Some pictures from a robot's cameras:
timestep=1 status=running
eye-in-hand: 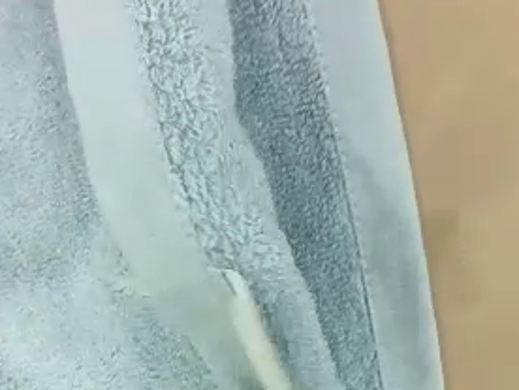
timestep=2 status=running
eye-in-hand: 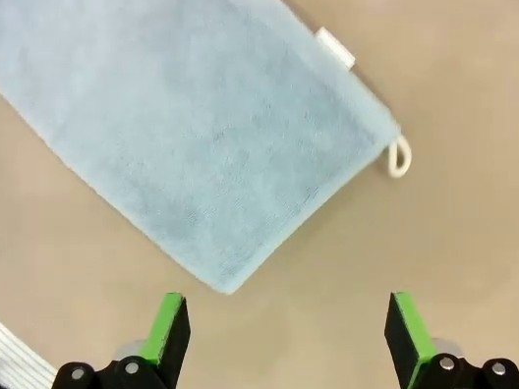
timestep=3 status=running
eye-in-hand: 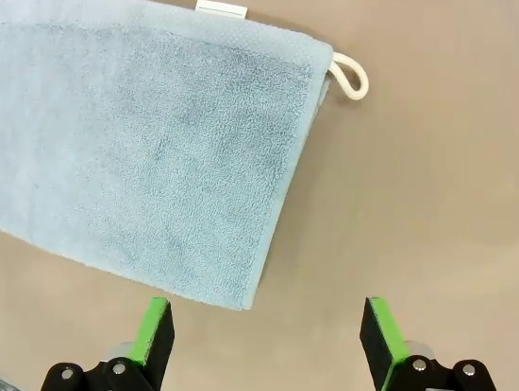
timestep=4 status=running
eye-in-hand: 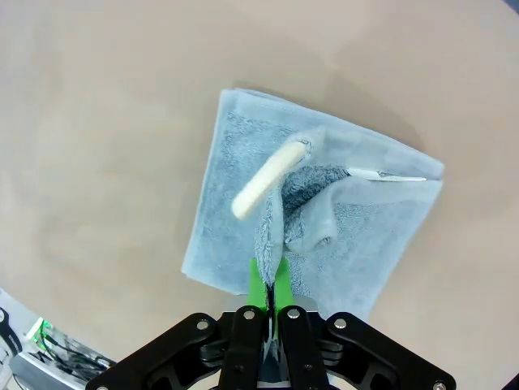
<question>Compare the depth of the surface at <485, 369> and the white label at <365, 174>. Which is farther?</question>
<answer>surface at <485, 369></answer>
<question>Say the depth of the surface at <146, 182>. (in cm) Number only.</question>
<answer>24.7</answer>
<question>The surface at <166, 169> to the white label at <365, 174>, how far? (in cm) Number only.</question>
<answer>16.2</answer>
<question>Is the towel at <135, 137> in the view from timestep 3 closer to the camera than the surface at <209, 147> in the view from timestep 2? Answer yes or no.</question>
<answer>Yes</answer>
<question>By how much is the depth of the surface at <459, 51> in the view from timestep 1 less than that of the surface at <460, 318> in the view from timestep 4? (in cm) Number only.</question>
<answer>10.1</answer>
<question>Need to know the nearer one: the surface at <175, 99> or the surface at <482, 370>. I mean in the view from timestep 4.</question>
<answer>surface at <175, 99></answer>
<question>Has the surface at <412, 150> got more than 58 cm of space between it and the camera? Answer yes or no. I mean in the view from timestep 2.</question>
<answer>No</answer>
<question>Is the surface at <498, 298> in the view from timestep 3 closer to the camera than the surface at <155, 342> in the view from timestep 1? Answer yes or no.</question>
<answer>No</answer>
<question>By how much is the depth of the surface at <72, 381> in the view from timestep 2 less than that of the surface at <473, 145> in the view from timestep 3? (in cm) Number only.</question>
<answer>12.4</answer>
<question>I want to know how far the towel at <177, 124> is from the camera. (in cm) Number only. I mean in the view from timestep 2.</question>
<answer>23.6</answer>
